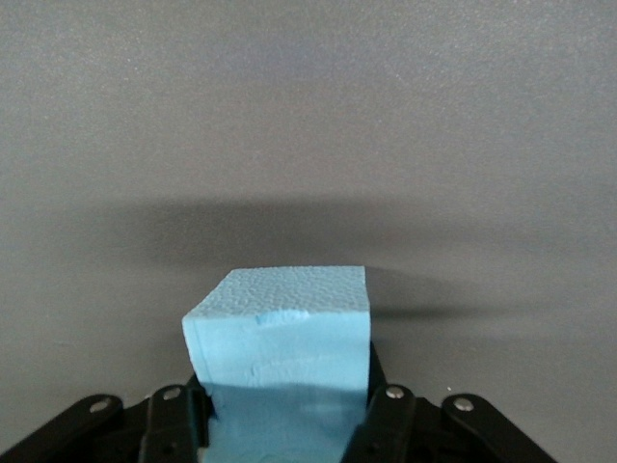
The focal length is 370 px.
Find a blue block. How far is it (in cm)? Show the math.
Pixel: (280, 337)
Edge pixels: (193, 364), (368, 364)
Apparent size = 368 - 193 = 175 px
Actual size ≈ 5.6 cm
Depth = focal length · actual size / apparent size = 370 · 5.6 / 175 = 11.8 cm
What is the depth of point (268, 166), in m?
0.153
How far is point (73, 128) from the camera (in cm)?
16.0
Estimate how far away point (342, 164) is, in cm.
14.9
